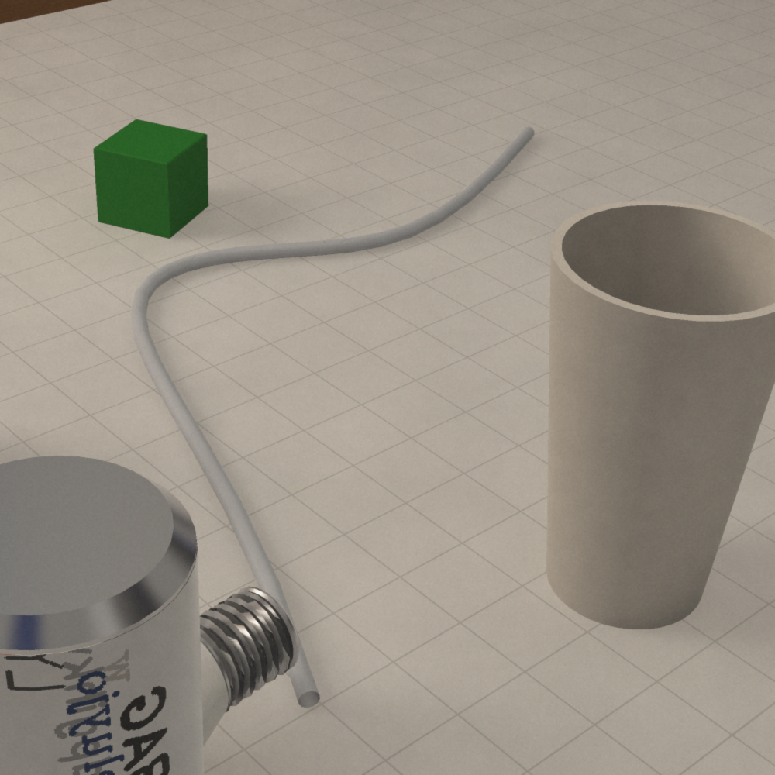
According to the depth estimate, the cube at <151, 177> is 24.9 inches from the camera.
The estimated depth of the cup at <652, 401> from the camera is 15.6 inches.
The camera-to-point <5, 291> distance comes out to 23.7 inches.
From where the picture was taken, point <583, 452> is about 16.5 inches away.
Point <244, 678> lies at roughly 15.4 inches from the camera.
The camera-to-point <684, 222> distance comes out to 17.2 inches.
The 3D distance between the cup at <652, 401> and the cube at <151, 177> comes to 12.1 inches.
